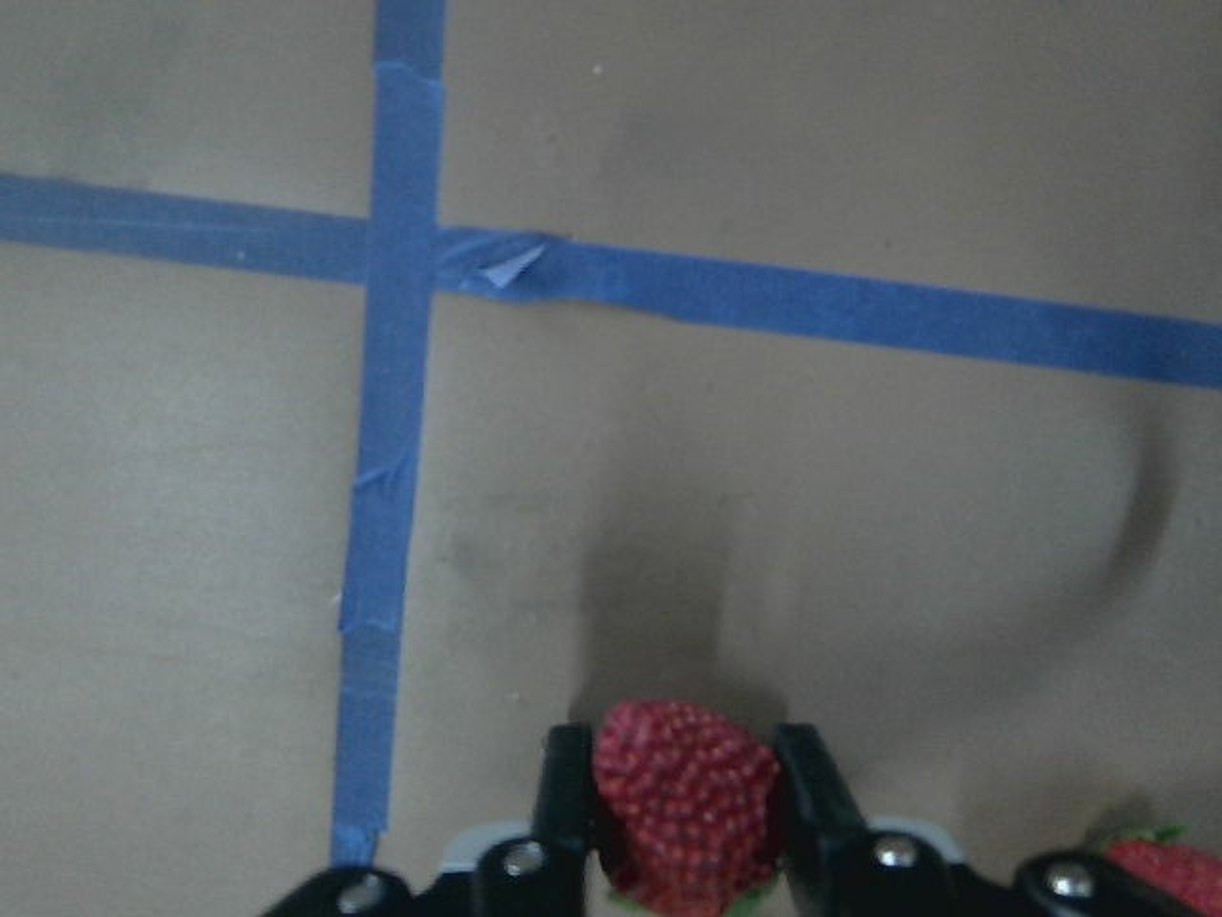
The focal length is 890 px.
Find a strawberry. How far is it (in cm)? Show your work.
Location: (684, 782)
Edge pixels: (606, 808), (772, 808)
Span in the image = 772 - 606 = 166 px
Real span ≈ 2.5 cm
Distance = focal length × real span / span in the image = 890 × 2.5 / 166 = 13.4 cm
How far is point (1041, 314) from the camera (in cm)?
13.7
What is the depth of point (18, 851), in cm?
16.3
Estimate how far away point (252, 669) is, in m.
0.153
